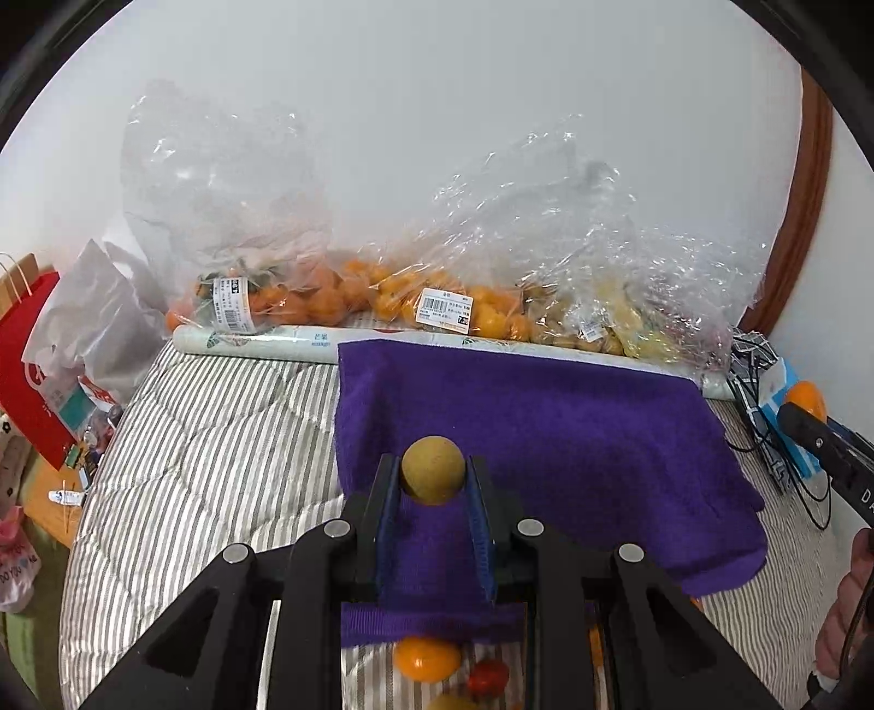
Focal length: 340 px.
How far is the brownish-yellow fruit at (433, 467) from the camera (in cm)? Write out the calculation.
True size ≈ 2.5 cm
Endpoints: (433, 436), (433, 506)
Size in the image = 506 - 436 = 70 px
Depth = focal length · true size / size in the image = 340 · 2.5 / 70 = 12.1 cm
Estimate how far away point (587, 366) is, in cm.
28.3
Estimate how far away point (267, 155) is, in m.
0.173
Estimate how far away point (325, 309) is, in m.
0.326
